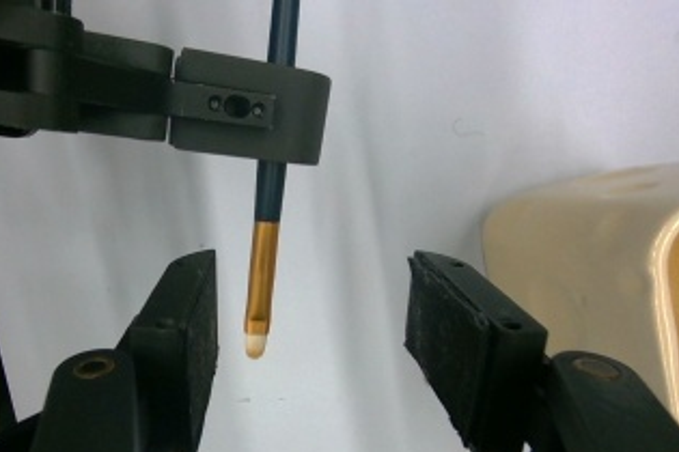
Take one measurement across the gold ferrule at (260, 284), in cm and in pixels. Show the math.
Physical size ≈ 3.4 cm
Edge pixels: (256, 335), (267, 223)
Apparent size = √((267 − 256)² + (335 − 223)²) = 113 px
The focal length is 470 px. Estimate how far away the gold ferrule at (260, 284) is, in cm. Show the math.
Distance = focal length × physical size ÷ apparent size = 470 × 3.4 ÷ 113 = 14.1 cm
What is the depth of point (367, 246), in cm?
23.1
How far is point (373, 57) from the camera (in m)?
0.219
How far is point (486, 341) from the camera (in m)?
0.073
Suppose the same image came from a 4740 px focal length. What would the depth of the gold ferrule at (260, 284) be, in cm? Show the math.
Distance = focal length × physical size ÷ apparent size = 4740 × 3.4 ÷ 113 = 142.6 cm
